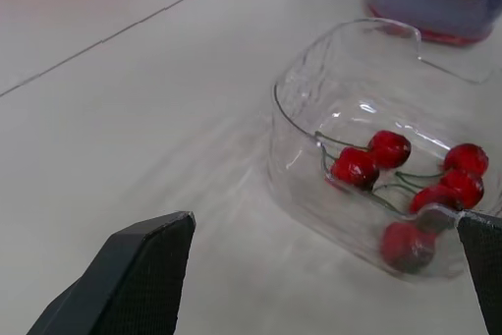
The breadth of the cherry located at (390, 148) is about 0.030 metres.
